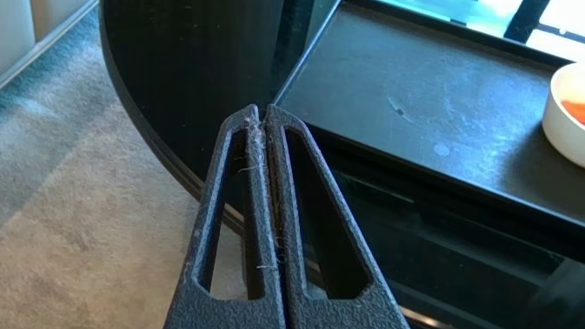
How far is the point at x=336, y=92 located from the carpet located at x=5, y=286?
0.612 metres.
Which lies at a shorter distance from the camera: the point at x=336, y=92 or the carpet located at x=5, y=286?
The point at x=336, y=92.
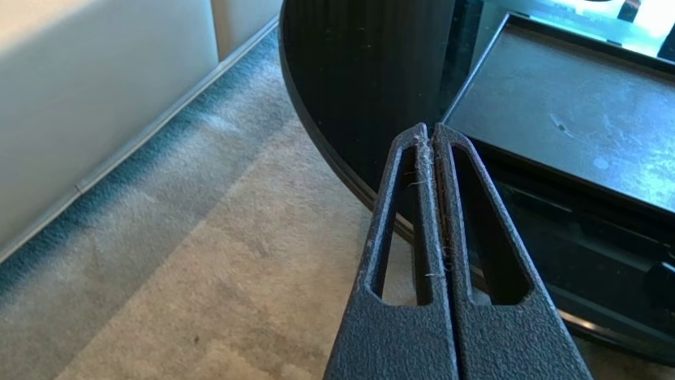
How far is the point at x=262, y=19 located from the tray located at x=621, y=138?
0.846 metres.
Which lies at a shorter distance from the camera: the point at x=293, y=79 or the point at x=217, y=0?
The point at x=293, y=79.
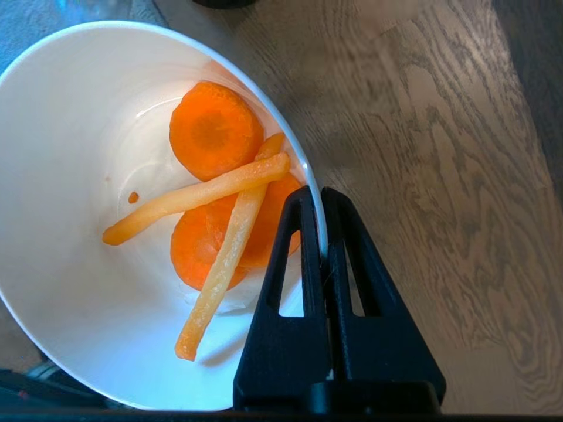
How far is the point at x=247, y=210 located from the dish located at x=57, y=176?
0.077 metres.
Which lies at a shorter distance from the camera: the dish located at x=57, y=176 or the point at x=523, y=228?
The dish located at x=57, y=176.
